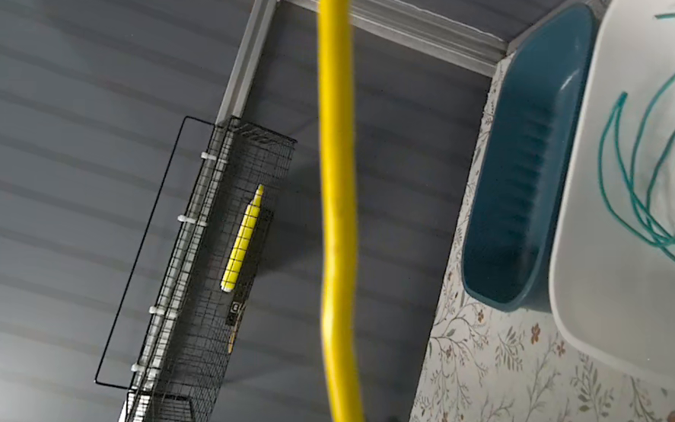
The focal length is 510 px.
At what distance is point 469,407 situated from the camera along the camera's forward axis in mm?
567

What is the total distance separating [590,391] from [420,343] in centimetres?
44.5

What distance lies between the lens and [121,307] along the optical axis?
2.503 feet

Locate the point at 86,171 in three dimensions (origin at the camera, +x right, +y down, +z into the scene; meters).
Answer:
(-0.355, -0.057, 0.759)

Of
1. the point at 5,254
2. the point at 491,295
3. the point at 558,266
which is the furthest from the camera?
the point at 5,254

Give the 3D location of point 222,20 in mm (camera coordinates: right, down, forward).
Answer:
(-174, -275, 775)

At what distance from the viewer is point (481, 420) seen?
535mm

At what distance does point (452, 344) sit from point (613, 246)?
1.144 feet

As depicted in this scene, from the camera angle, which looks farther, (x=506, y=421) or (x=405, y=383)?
(x=405, y=383)

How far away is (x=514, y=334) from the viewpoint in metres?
0.509

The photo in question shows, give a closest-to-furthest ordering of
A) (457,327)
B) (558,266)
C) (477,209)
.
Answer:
(558,266)
(477,209)
(457,327)

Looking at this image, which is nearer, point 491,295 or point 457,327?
point 491,295

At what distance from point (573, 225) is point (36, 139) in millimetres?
723

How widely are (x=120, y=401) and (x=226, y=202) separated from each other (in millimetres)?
292

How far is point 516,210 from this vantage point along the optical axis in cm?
51.5

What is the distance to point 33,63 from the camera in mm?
752

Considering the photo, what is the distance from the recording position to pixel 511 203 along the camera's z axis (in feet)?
1.690

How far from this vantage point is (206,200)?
2.487 ft

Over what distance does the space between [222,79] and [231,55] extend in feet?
0.122

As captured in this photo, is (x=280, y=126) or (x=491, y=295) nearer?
(x=491, y=295)

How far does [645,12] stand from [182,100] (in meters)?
0.627

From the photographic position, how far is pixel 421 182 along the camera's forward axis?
2.652 feet

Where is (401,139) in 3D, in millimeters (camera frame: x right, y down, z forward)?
(103, -110, 805)
